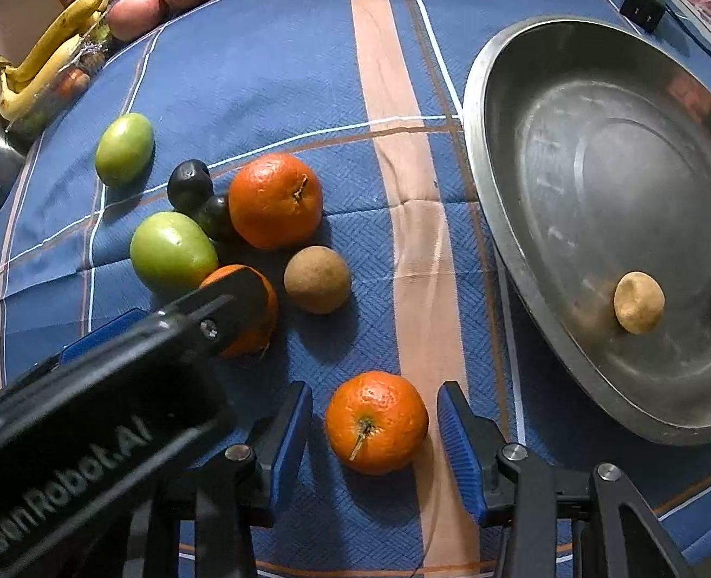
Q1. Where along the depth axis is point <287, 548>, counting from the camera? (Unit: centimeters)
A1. About 11.8cm

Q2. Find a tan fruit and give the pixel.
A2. <638, 302>

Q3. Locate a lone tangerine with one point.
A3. <376, 422>

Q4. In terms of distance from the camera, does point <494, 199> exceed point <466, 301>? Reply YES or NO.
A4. NO

